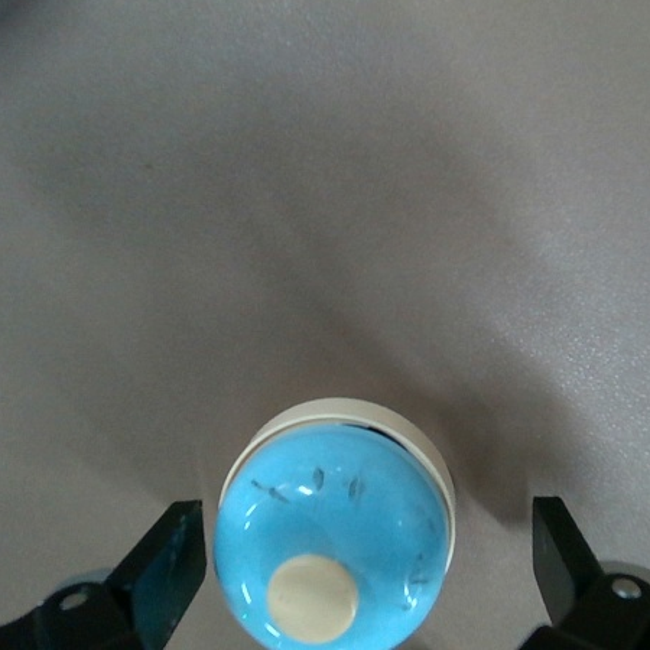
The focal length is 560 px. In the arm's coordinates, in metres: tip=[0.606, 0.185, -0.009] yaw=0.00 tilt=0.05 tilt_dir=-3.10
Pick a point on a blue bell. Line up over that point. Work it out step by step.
Blue bell: pixel (337, 527)
Where the gripper would land: (368, 509)
Gap right in the image ≈ -0.002 m
Gap up in the image ≈ 0.015 m, ignoring height (the point only appears below the landing spot because of the viewpoint)
Image right, in the arm's axes = (cos(yaw), sin(yaw)) = (cos(0.00), sin(0.00)) = (1.000, 0.000)
Image up, in the arm's axes = (-sin(yaw), cos(yaw)) = (0.000, 1.000)
Move = gap right × image right + gap up × image up = -0.002 × (1.000, 0.000) + 0.015 × (0.000, 1.000) = (-0.002, 0.015) m
Goal = tip + move = (0.606, 0.185) + (-0.002, 0.015) = (0.604, 0.200) m
Distance to move = √((-0.002)² + 0.015²) = 0.015 m
Already lined up (within 0.02 m)? 0.015 < 0.02, so yes
